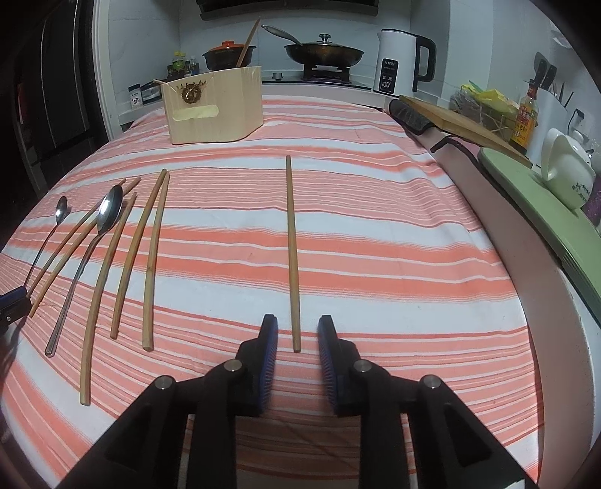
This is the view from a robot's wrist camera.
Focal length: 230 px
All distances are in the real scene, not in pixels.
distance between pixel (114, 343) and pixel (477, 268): 27.2 cm
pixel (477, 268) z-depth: 14.4 cm
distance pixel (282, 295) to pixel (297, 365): 4.5 cm
